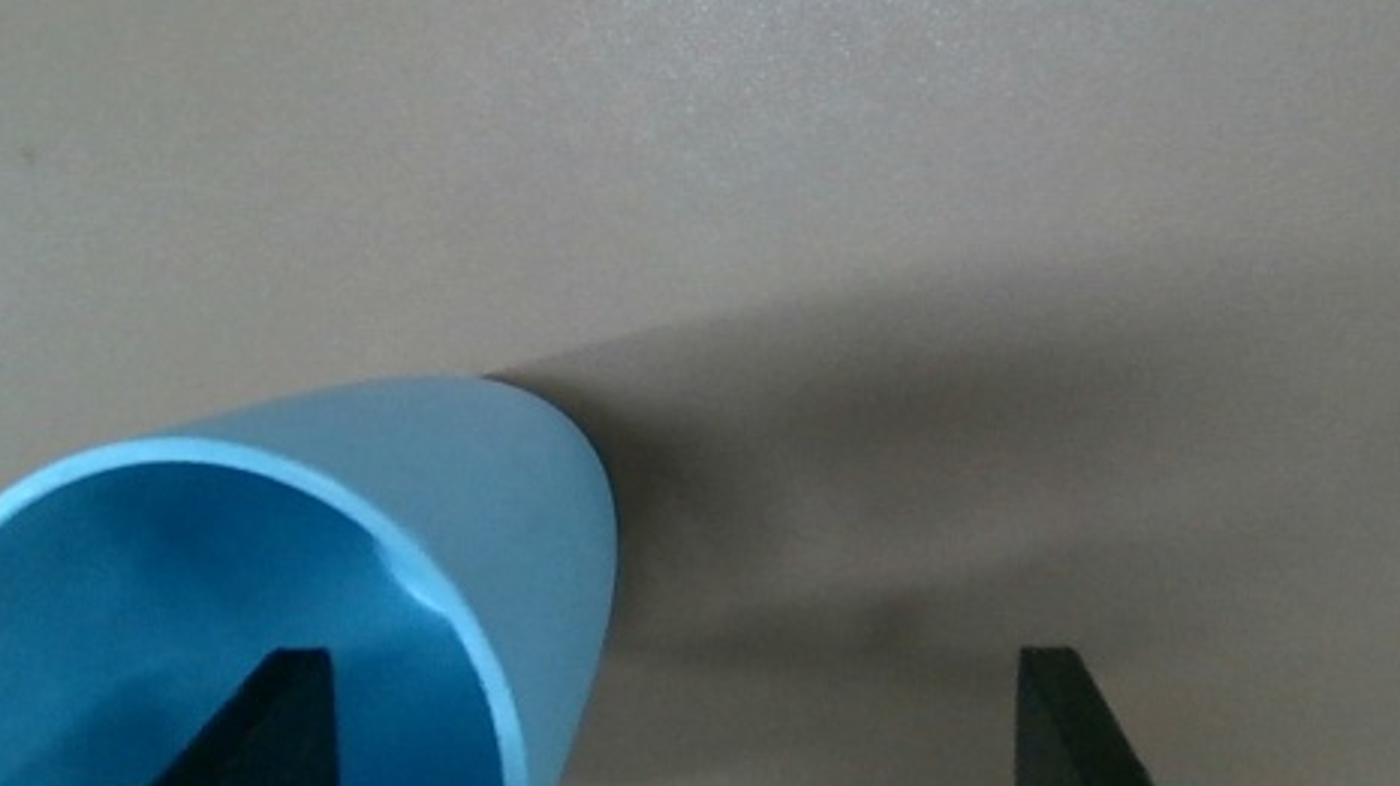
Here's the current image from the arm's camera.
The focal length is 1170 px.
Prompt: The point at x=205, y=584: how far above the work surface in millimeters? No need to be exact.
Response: The point at x=205, y=584 is 46mm above the work surface.

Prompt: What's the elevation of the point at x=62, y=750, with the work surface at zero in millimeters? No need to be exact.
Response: The point at x=62, y=750 is 77mm above the work surface.

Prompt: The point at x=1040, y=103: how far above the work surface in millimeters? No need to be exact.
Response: The point at x=1040, y=103 is 0mm above the work surface.

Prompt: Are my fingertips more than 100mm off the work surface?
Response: No

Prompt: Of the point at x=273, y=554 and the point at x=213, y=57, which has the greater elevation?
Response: The one that's higher is the point at x=273, y=554.

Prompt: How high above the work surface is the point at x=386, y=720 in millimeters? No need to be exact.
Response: The point at x=386, y=720 is 34mm above the work surface.

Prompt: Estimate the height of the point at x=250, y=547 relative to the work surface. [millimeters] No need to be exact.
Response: Measured up from the work surface, the point at x=250, y=547 is at 36mm.

